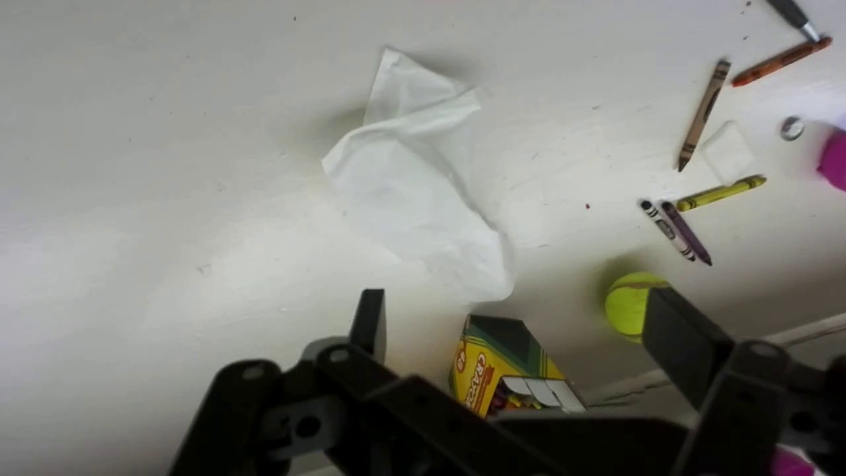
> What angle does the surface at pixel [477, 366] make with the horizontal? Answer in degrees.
about 90 deg
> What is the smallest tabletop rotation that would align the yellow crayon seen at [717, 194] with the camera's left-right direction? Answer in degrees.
about 15 deg
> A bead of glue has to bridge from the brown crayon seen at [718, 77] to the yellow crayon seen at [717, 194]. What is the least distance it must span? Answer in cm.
about 3.0 cm
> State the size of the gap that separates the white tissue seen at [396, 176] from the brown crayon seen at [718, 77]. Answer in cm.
about 17.3 cm
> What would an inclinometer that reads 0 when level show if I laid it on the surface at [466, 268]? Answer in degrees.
about 50 deg
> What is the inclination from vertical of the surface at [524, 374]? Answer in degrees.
about 4 deg
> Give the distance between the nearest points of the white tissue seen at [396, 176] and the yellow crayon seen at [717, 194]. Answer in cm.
about 17.3 cm
